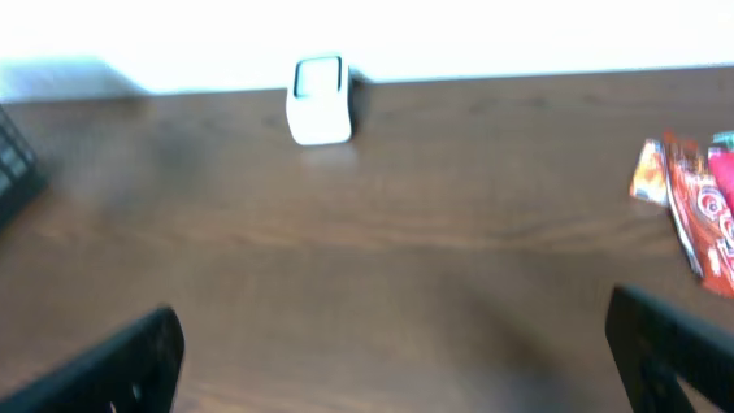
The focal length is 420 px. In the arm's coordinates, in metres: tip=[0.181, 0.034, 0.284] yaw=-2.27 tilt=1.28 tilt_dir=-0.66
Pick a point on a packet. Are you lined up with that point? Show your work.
Packet: at (702, 213)
Where the gripper would land, going straight down: below the picture
Gap right in the picture ≈ 0.285 m
Gap up in the picture ≈ 0.241 m
Picture right, in the arm's axes = (cos(yaw), sin(yaw)) = (cos(-2.27), sin(-2.27)) = (-0.644, -0.765)
Picture up, in the arm's axes = (-sin(yaw), cos(yaw)) = (0.765, -0.644)
Move = gap right × picture right + gap up × picture up = 0.285 × (-0.644, -0.765) + 0.241 × (0.765, -0.644) = (0.001, -0.373) m
New position = tip + move = (0.181, 0.034) + (0.001, -0.373) = (0.182, -0.339) m
Length of the move = √(0.001² + (-0.373)²) = 0.373 m
Lined up (within 0.02 m)? 0.373 ≥ 0.02, so no
